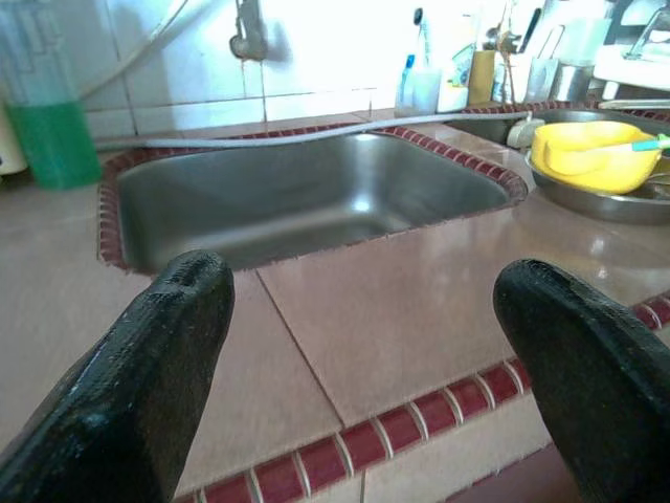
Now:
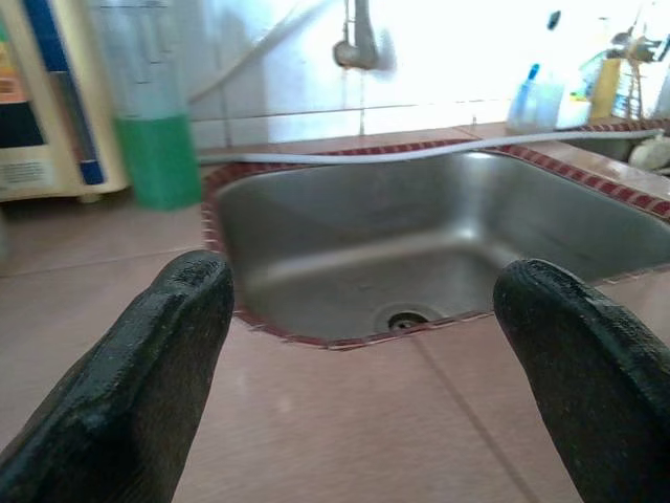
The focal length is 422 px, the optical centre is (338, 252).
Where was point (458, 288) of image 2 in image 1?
hidden
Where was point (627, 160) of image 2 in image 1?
[505, 139]
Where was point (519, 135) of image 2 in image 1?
[403, 118]
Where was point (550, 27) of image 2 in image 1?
[416, 23]
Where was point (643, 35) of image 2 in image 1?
[508, 29]
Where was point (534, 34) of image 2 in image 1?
[403, 29]
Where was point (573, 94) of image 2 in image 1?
[449, 81]
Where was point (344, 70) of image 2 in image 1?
[242, 62]
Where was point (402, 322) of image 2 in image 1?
hidden
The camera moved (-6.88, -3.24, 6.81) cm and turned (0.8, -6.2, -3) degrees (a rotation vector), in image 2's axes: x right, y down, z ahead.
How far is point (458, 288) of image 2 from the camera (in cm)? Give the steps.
In image 1: hidden, so can't triangulate
Estimated depth: about 56.3 cm
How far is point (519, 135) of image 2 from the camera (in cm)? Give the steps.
In image 1: (403, 118)
Lens distortion: small
Corrected for the turn = (403, 118) rotated by (-0.8, 6.2, 3) degrees = (457, 126)
Parallax in x = 457 - 519 = -62 px
Pixels from centre = 457 - 338 = 119 px
Depth = (focal length * move right - pixels from centre * move ahead) / parallax = (422 * (-6.88) - 119 * 6.81) / (-62) = (-2903.36 - 810.39) / (-62) = -3713.75 / (-62) = 59.9 cm
